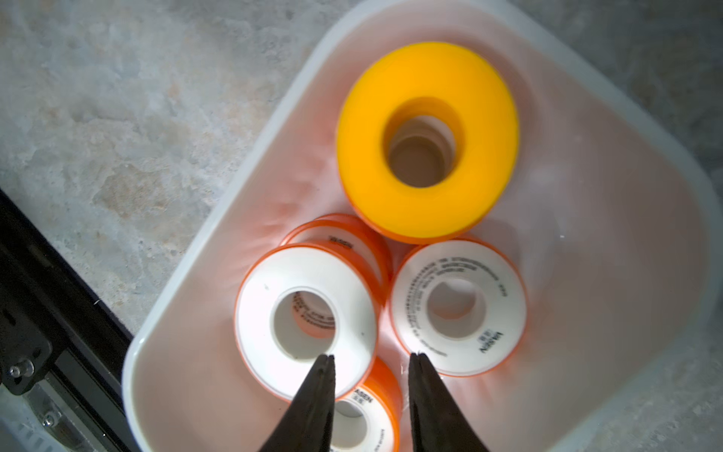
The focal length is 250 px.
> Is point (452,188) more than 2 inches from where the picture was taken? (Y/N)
Y
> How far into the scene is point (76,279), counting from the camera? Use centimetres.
About 19.9 centimetres from the camera.
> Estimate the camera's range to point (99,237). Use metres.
0.187 metres, roughly.
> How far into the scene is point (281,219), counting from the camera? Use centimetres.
About 16.2 centimetres.
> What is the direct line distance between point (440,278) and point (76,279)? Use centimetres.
Approximately 27.4 centimetres.
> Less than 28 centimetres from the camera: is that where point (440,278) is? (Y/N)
Y
